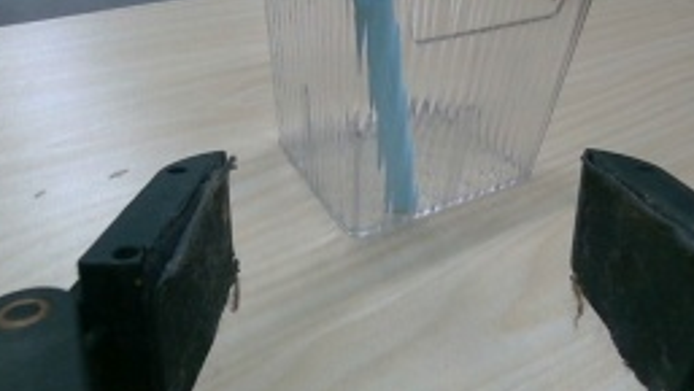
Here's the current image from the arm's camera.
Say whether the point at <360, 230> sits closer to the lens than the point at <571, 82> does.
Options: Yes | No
Yes
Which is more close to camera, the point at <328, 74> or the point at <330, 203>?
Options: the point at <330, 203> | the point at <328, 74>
the point at <328, 74>
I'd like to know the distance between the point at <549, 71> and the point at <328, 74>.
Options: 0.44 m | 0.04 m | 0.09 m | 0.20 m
0.09 m
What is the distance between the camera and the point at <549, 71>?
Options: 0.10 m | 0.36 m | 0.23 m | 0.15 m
0.23 m
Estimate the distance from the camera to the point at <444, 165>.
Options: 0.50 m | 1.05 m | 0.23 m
0.23 m
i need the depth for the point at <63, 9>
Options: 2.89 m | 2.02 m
2.02 m
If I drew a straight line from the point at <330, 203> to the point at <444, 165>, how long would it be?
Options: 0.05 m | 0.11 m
0.05 m
